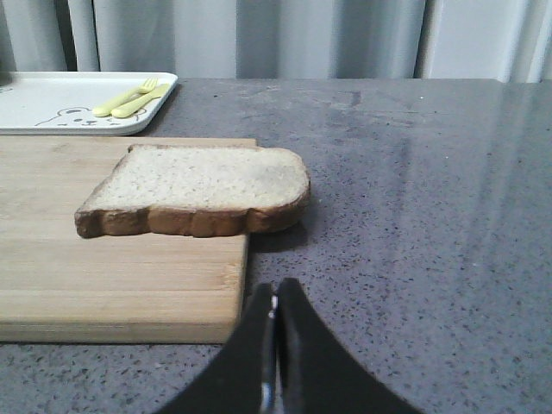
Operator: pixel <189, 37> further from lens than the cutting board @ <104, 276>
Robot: yes
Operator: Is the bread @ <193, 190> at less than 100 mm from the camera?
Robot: no
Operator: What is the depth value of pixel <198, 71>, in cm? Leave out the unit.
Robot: 73.5
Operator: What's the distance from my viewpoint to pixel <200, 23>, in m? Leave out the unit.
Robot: 0.700
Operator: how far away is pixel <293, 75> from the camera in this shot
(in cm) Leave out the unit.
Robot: 73.6
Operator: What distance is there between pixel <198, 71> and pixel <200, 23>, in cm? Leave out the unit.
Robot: 7.6
